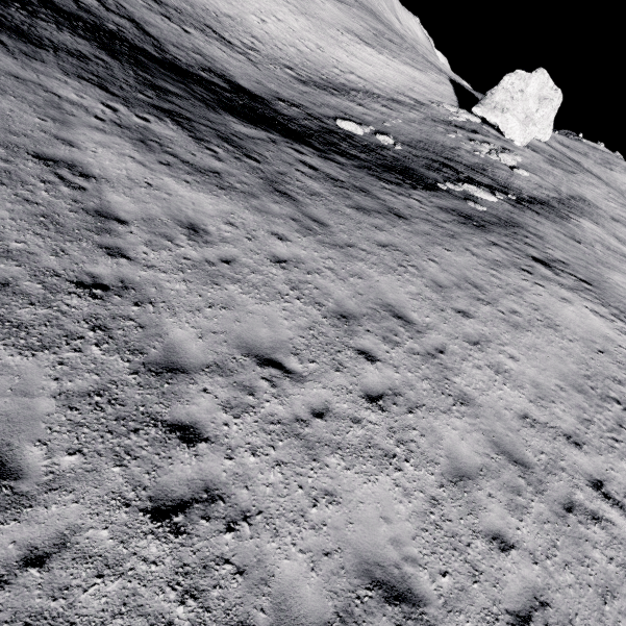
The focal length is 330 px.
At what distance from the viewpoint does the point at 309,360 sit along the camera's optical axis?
275 inches

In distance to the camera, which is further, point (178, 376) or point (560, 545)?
point (560, 545)

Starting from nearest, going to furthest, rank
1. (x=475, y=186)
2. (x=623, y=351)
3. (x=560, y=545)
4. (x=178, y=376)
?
(x=178, y=376) → (x=560, y=545) → (x=623, y=351) → (x=475, y=186)

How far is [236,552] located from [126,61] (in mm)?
17602

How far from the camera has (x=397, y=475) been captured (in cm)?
616

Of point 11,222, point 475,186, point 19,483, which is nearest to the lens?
point 19,483

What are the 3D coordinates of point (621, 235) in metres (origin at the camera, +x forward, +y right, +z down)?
(25.95, 23.87, -5.99)

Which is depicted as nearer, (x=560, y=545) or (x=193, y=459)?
(x=193, y=459)

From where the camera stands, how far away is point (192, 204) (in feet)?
28.8

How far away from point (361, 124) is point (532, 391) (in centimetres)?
1995

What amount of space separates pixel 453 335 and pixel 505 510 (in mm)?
4237

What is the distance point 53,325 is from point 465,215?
16.0m

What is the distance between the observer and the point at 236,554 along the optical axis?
453cm

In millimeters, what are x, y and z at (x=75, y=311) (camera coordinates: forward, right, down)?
(5657, -4060, -22)

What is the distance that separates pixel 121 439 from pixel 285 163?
11.3 metres

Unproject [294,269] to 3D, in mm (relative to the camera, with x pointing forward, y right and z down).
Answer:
(8644, -495, -1144)

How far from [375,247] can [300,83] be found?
22.3 m

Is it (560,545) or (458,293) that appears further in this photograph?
(458,293)

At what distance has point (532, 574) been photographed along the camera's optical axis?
603 cm

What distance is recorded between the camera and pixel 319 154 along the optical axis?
15.0 meters

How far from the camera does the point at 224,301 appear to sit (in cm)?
710

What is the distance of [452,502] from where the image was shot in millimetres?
6263

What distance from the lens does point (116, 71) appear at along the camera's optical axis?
12502mm
